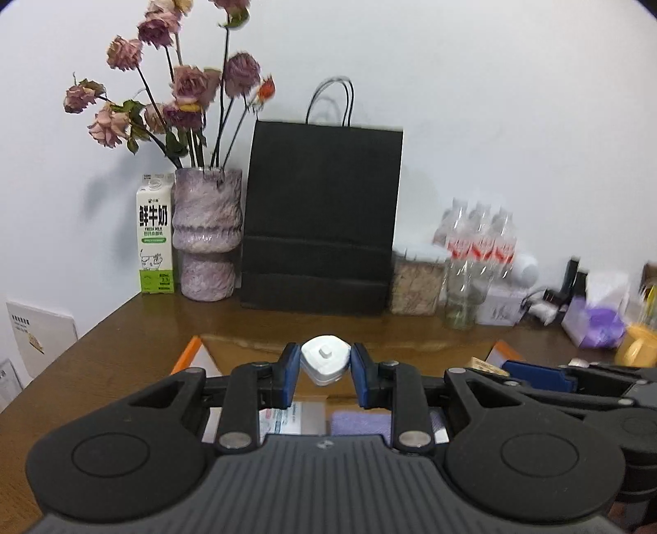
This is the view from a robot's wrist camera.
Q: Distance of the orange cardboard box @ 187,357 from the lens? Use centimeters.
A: 24.1 centimeters
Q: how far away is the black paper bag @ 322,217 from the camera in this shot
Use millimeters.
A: 498 millimeters
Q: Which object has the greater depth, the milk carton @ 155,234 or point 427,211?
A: point 427,211
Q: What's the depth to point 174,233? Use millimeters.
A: 499 millimeters
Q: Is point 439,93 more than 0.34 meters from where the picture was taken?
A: yep
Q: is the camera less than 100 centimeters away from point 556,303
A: yep
